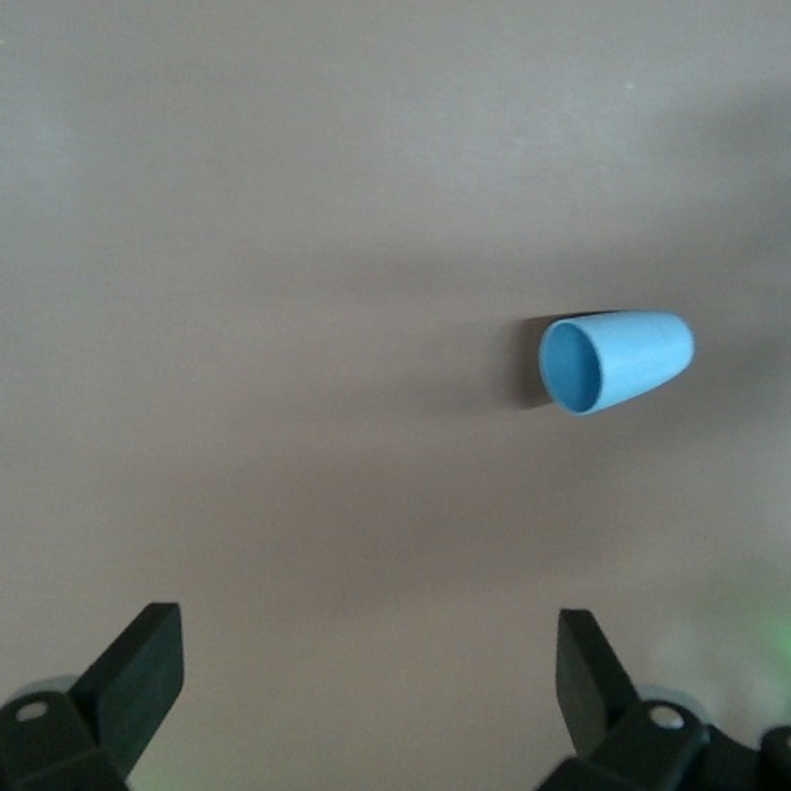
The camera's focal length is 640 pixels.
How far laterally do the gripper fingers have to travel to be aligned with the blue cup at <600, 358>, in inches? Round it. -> 6 inches right
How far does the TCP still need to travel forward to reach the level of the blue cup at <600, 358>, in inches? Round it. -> Approximately 12 inches
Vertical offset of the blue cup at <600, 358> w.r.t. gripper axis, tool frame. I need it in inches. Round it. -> 3 inches up
